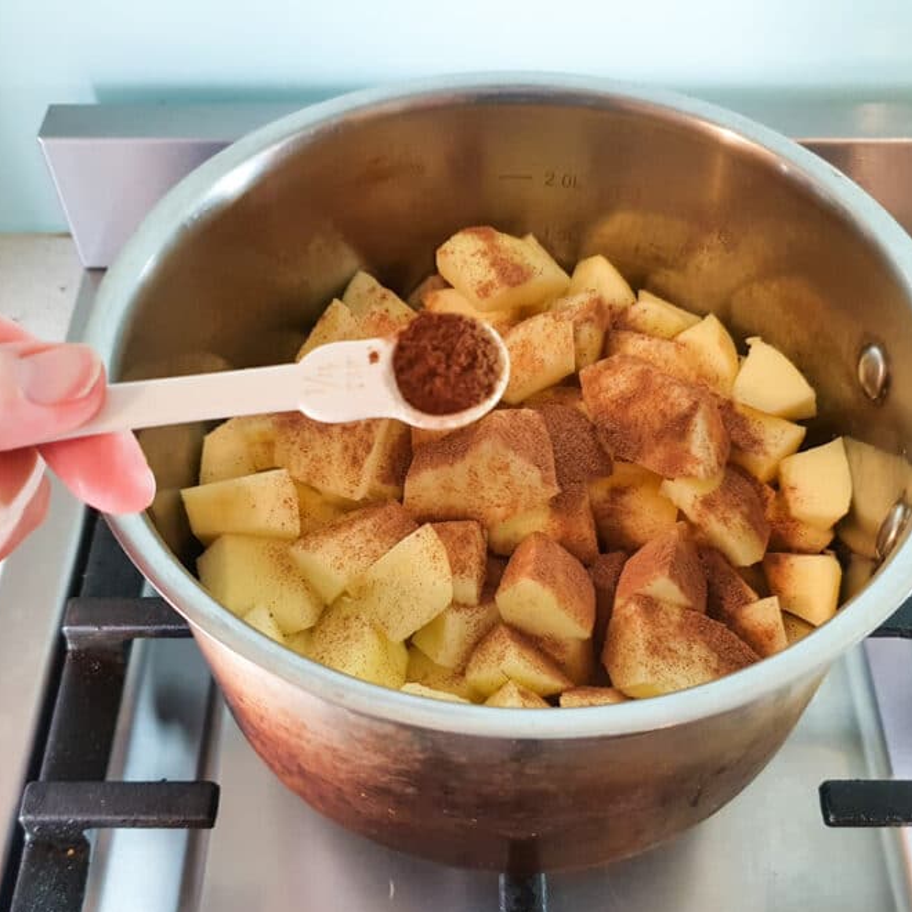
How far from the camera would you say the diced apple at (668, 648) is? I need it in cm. 34.3
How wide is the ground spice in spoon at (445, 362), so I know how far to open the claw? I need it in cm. 1.8
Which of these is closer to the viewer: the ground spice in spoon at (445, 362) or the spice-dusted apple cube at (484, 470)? ground spice in spoon
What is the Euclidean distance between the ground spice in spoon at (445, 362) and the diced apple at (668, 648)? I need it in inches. 2.9
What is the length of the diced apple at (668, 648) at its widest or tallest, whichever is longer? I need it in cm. 2.9
